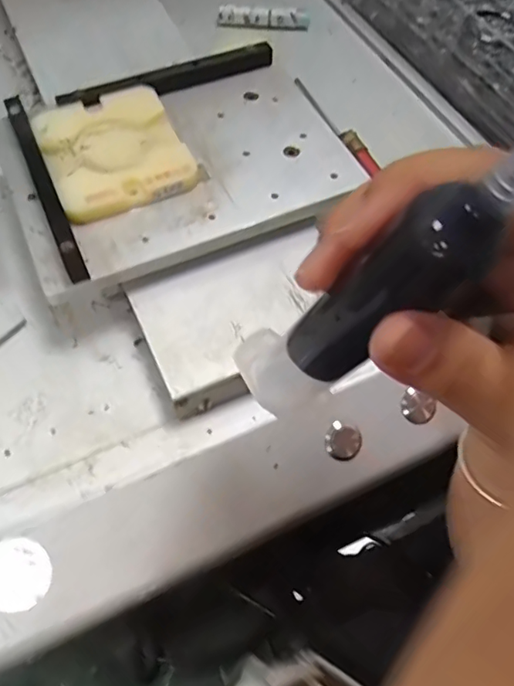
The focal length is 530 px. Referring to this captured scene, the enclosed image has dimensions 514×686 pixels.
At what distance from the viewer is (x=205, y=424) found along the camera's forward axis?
28.1 centimetres

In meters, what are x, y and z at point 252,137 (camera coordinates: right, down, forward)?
(-0.003, -0.129, 0.338)

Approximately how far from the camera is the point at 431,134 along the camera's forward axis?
1.387 feet

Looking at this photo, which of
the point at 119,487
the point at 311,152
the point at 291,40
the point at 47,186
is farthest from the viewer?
the point at 291,40

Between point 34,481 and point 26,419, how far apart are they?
0.115 feet

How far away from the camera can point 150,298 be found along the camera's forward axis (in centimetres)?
29.4

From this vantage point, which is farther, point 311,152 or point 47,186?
point 311,152

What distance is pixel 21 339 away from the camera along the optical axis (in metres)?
0.308

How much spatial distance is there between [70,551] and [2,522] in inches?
1.38

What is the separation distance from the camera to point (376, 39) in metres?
0.468

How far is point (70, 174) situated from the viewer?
30.6 centimetres

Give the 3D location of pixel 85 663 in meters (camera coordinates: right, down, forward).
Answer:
(-0.111, 0.208, 0.347)

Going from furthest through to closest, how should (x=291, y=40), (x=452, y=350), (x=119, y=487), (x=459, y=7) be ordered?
(x=291, y=40) > (x=459, y=7) > (x=119, y=487) > (x=452, y=350)

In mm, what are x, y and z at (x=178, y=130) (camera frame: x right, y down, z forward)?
(-50, -135, 339)

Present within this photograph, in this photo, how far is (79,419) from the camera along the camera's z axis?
28.3cm

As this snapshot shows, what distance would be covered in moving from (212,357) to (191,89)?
19.6 centimetres

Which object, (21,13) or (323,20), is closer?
(21,13)

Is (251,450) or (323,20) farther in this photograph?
(323,20)

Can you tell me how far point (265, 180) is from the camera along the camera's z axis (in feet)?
1.054

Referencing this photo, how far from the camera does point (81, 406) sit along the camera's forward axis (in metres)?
0.287

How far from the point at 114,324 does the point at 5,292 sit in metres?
0.072

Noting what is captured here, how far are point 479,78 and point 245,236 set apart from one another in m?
0.238

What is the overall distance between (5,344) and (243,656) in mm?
250
